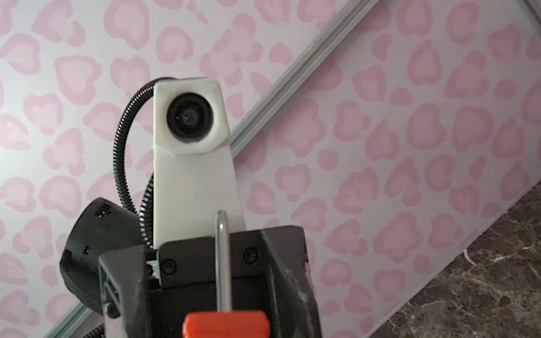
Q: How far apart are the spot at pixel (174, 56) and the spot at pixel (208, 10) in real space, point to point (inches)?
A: 3.3 inches
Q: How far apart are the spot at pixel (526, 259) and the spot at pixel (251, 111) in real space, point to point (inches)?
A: 17.4 inches
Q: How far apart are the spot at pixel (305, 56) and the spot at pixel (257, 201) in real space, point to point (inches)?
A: 9.3 inches
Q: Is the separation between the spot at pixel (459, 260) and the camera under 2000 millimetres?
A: yep
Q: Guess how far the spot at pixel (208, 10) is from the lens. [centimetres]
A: 66.4 centimetres
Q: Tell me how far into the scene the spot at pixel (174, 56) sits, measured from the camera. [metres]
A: 0.667 metres
